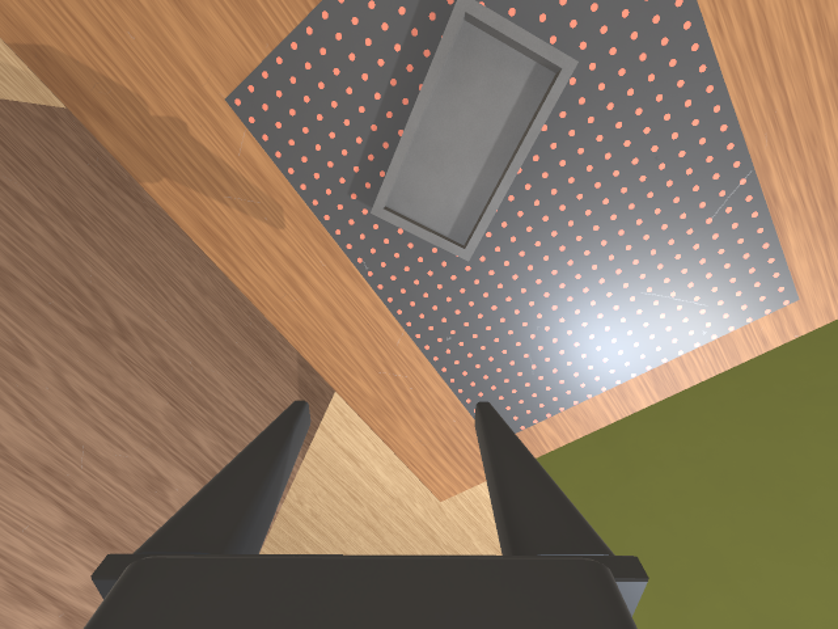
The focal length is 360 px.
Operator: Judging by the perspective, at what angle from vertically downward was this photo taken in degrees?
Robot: About 23°
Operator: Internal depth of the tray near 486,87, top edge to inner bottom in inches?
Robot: About 0.5 in
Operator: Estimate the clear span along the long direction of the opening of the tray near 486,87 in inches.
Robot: About 4.3 in
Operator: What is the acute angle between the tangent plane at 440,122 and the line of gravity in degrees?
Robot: About 90°
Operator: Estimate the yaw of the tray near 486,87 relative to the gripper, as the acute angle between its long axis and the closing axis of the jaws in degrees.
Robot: About 65°
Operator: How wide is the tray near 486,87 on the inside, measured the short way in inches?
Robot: About 2.3 in
